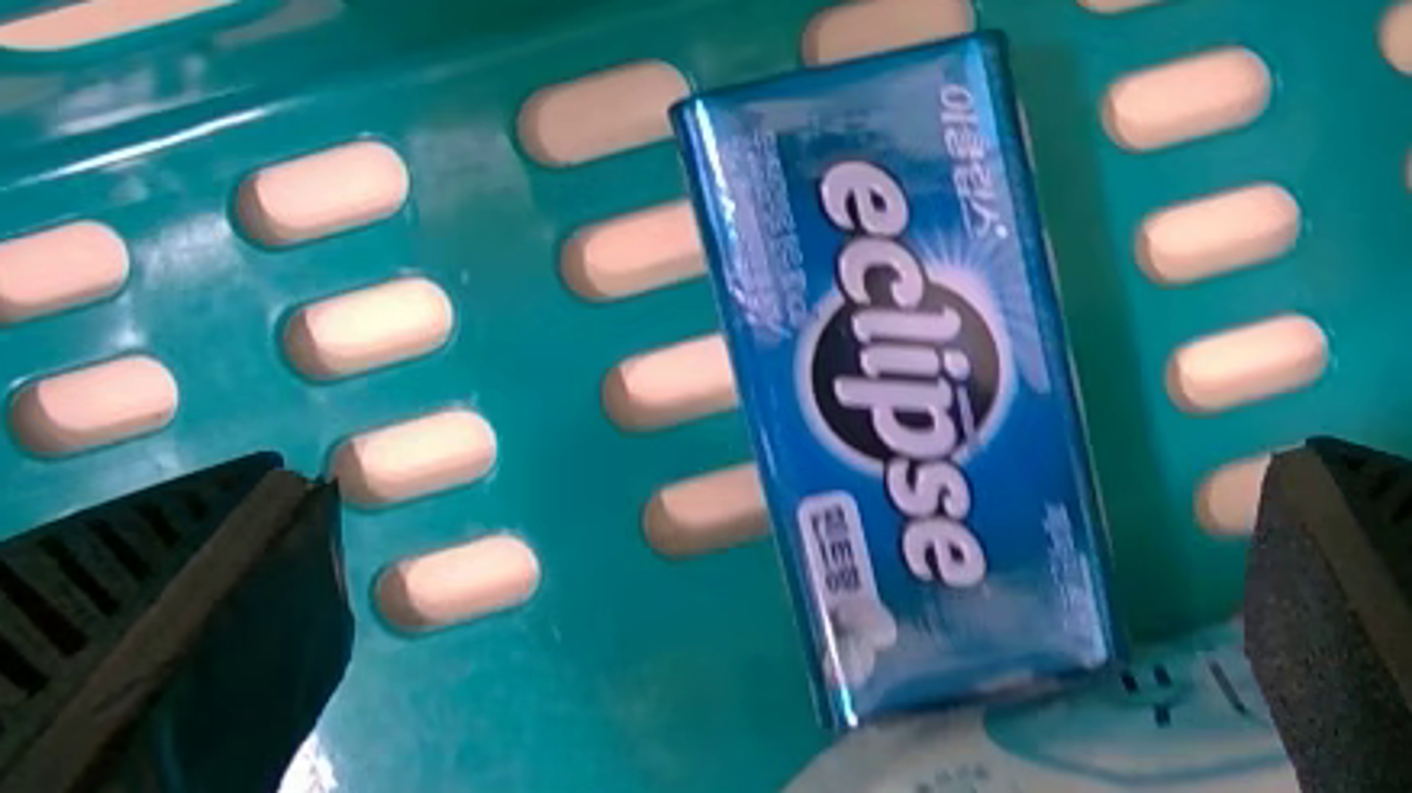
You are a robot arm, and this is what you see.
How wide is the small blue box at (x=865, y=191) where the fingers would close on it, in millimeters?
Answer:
Side to side, the width of the small blue box at (x=865, y=191) is about 37 mm.
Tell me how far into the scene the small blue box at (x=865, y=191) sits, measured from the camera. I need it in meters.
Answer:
The camera sees the small blue box at (x=865, y=191) at a depth of 0.142 m.
